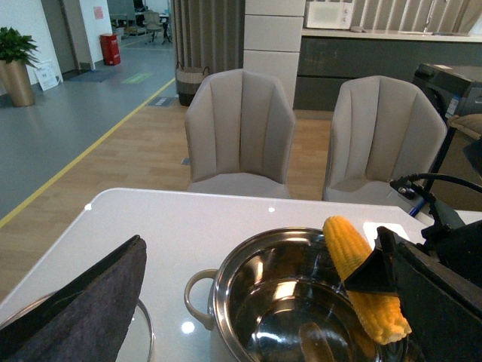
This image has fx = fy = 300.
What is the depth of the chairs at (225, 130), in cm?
131.1
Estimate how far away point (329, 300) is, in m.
0.45
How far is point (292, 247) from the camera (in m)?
0.45
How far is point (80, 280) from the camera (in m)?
0.07
